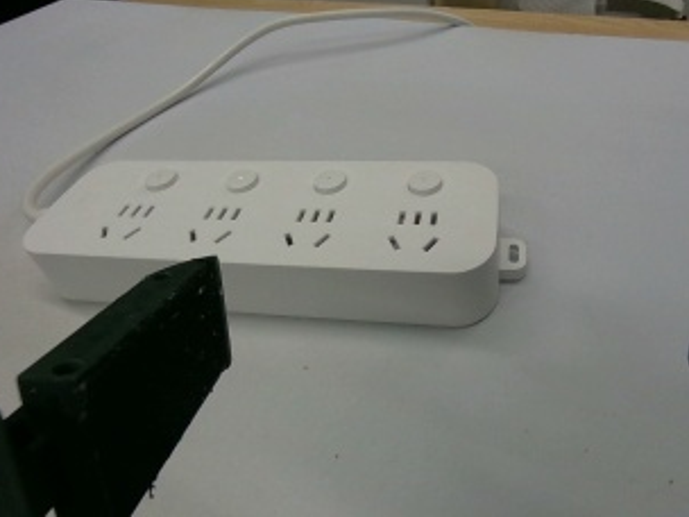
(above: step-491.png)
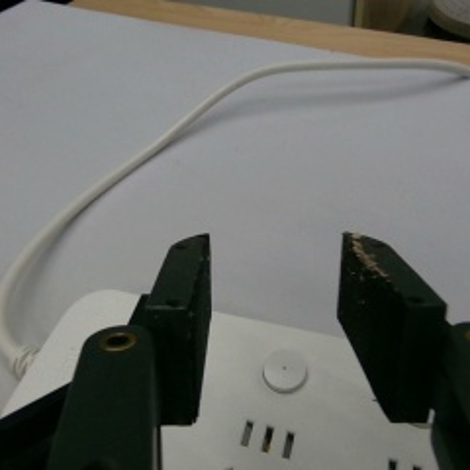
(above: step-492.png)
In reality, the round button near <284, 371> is 0.014 m wide.
